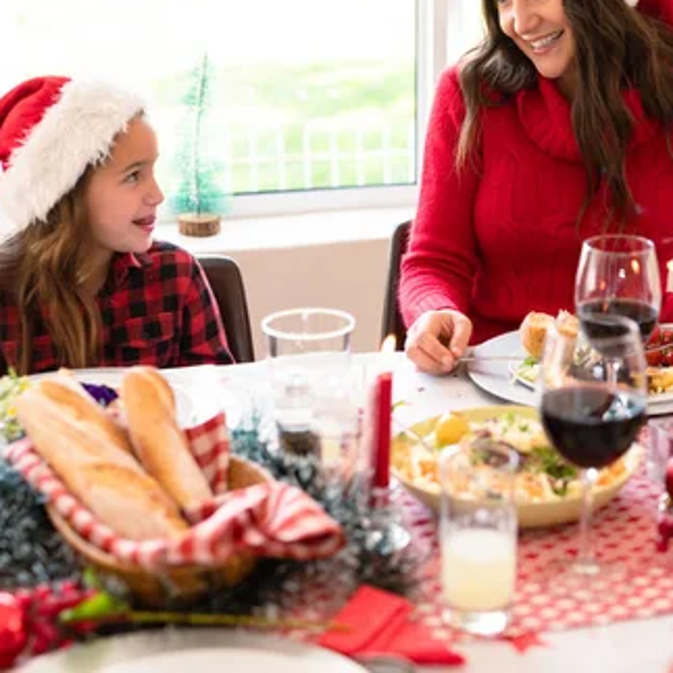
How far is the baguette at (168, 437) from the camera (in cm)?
125.5
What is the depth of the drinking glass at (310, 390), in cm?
134.4
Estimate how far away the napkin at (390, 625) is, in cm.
111.1
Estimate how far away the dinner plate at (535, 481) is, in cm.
130.4
